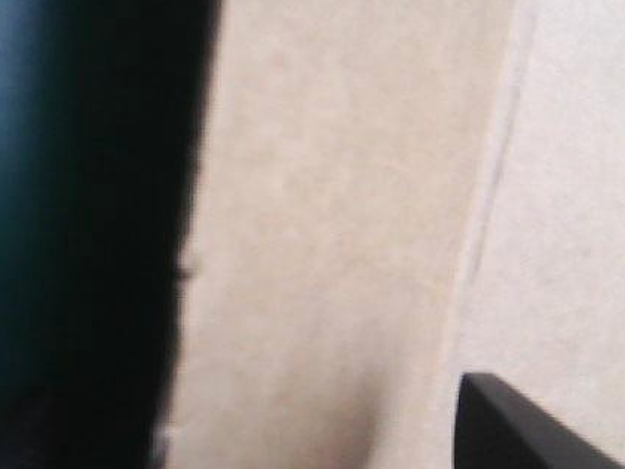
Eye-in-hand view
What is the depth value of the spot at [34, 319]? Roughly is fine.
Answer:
126 millimeters
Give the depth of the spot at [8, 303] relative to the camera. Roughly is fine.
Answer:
123 millimeters
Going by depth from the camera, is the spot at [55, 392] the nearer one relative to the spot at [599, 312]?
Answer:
Yes
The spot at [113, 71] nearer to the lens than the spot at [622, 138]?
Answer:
Yes
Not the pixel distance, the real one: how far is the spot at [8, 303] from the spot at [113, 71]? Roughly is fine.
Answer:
44 millimeters
